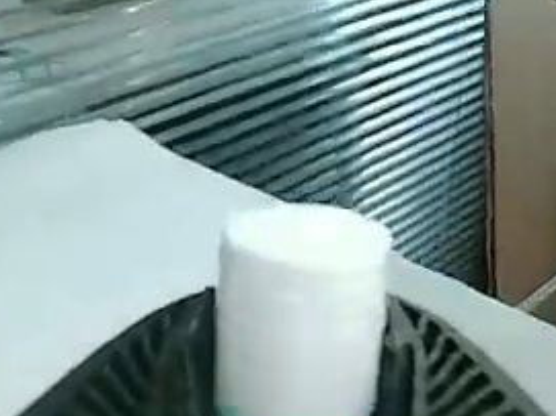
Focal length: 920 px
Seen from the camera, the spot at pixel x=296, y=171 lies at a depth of 97 cm.
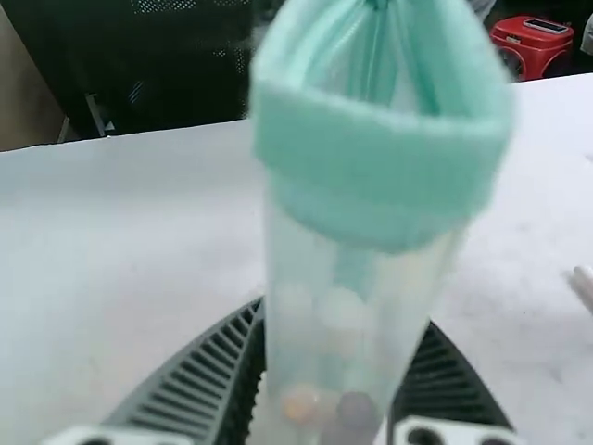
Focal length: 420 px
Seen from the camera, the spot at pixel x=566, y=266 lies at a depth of 30 cm.
